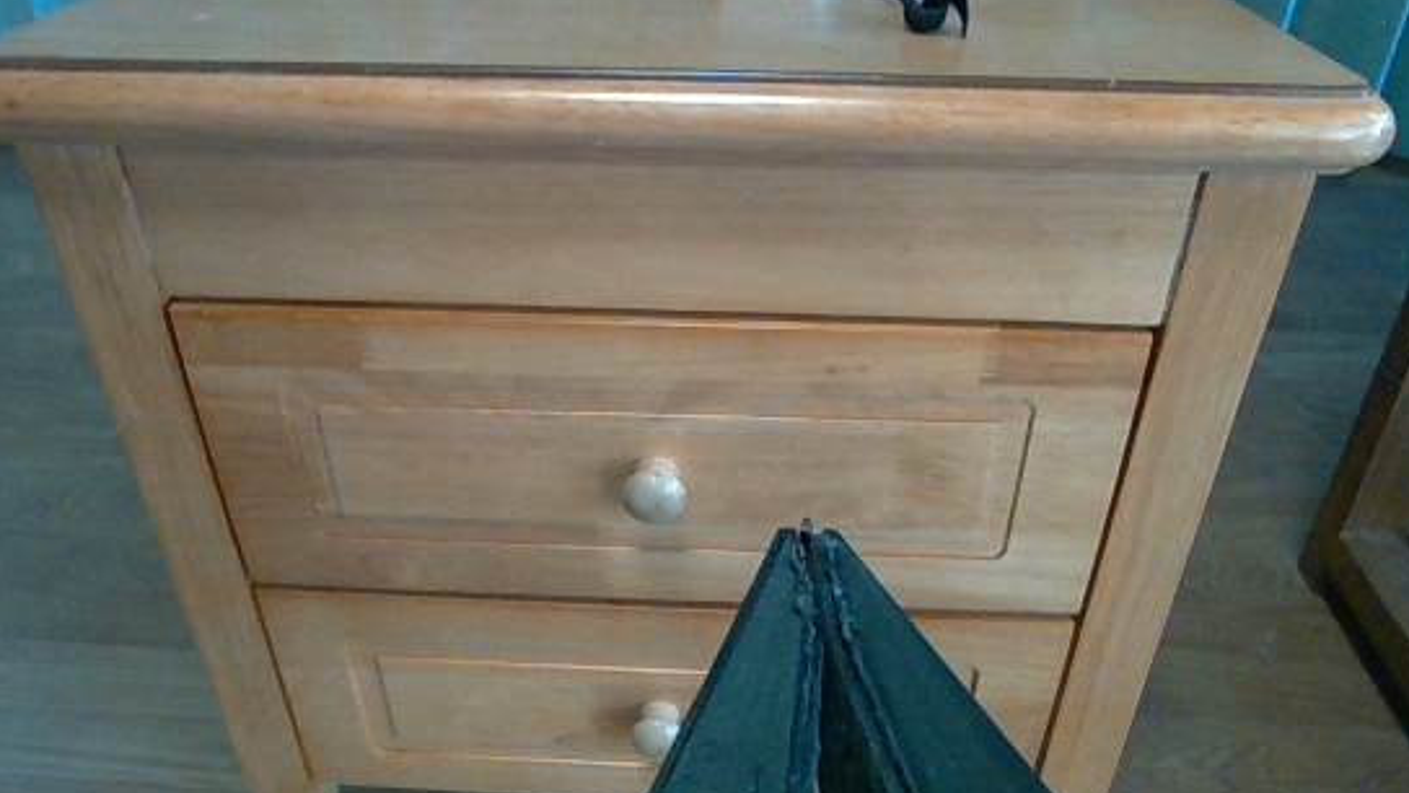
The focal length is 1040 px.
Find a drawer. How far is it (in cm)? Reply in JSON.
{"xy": [400, 452], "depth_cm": 41.9}
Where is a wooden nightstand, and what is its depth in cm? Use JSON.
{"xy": [527, 257], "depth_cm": 37.0}
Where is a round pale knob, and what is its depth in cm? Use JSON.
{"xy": [653, 493], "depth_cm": 40.0}
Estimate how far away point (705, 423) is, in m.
0.404
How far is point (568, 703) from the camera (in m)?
0.499
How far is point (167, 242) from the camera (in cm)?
37.6
